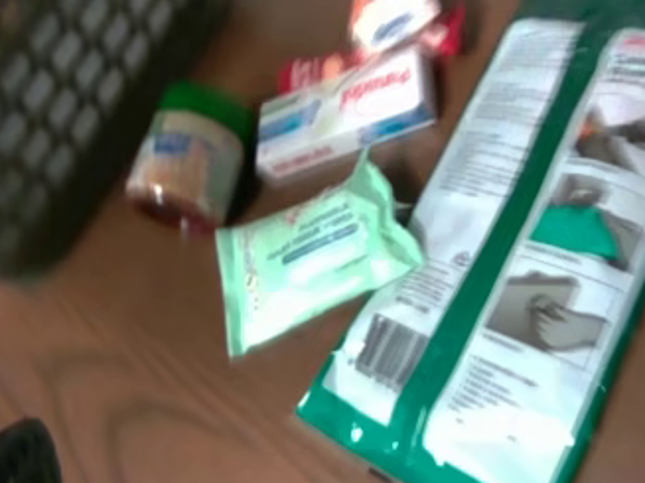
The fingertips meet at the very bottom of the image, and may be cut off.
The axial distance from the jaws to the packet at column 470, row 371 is 0.169 m.
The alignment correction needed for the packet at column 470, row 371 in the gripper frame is 0.047 m right and 0.108 m down.
